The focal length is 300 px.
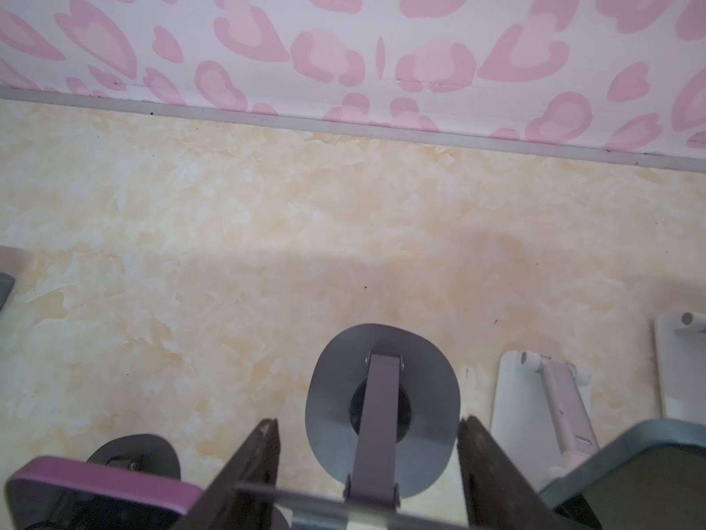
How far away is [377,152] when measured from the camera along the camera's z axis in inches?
12.48

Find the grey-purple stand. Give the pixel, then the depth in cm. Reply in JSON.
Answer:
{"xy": [335, 376], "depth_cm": 17.1}

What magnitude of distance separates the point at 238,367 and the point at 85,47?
38.0 cm

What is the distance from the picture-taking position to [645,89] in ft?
0.84

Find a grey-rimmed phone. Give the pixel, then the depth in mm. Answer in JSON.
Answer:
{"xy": [679, 463], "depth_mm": 91}

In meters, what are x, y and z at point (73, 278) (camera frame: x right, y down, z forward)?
(-0.264, 0.012, 0.294)

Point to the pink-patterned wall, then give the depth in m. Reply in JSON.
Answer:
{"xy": [403, 45], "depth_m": 0.271}

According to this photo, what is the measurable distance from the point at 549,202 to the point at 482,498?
0.28 meters

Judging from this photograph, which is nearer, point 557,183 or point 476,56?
point 476,56

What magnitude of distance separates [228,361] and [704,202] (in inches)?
17.92

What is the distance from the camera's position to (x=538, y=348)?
235 millimetres

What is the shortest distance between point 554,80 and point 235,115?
13.33 inches

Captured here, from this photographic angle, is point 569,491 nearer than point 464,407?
Yes

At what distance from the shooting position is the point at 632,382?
0.22m

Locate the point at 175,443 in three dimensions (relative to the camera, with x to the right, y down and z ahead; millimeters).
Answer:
(-136, 128, 235)

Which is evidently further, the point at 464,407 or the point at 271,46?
the point at 271,46

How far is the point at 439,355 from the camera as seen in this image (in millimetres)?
168

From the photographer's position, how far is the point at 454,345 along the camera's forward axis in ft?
0.79

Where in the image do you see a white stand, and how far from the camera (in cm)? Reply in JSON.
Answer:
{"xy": [522, 394], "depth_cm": 21.6}

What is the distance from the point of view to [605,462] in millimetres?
106

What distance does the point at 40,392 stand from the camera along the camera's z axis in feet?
0.85
